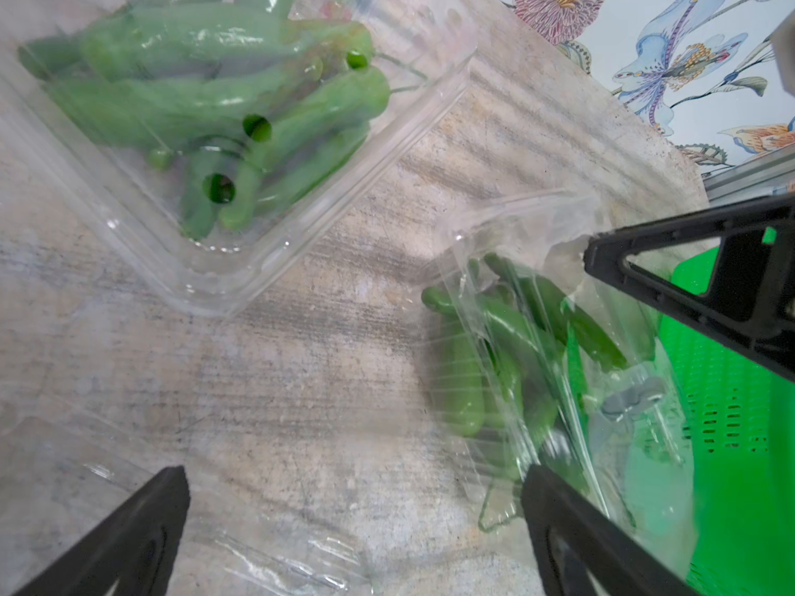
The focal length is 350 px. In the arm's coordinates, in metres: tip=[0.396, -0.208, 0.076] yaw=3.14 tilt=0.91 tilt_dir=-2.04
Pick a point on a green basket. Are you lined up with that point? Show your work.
Green basket: at (762, 470)
Where the gripper would land if lowered vertically: (281, 461)
Gap right in the picture ~ 0.234 m
Gap up in the picture ~ -0.010 m
Picture right, in the arm's axes = (cos(yaw), sin(yaw)) = (cos(3.14), sin(3.14)) = (-1.000, 0.002)
Picture up, in the arm's axes = (-sin(yaw), cos(yaw)) = (-0.002, -1.000)
Move = gap right * picture right + gap up * picture up = 0.234 * (-1.000, 0.002) + (-0.010) * (-0.002, -1.000) = (-0.234, 0.010) m
Goal = tip + move = (0.396, -0.208) + (-0.234, 0.010) = (0.162, -0.198) m
Distance to move = sqrt((-0.234)**2 + 0.010**2) = 0.234 m
Lined up (within 0.02 m)? 0.234 >= 0.02, so no
